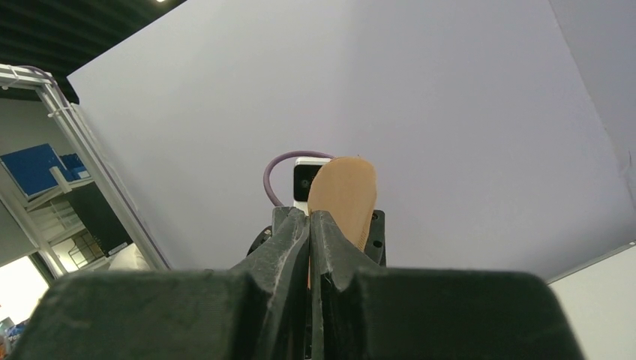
What distance is there between point (42,259) and point (59,15) (millimeters)? Digits only. 1990
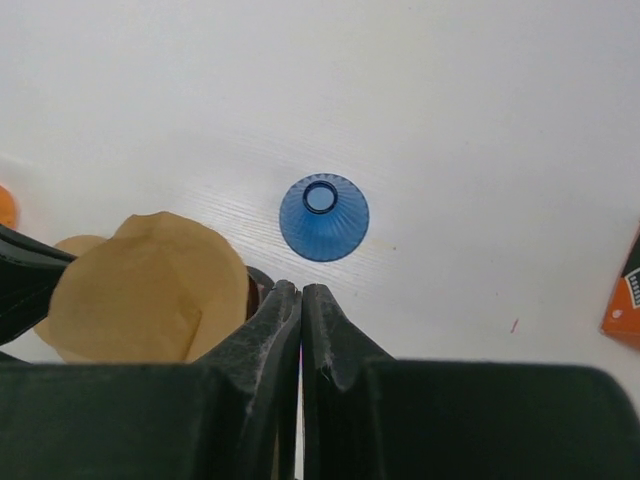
What distance is there between point (634,163) and point (188,108) (millimeters)? Digits only. 484
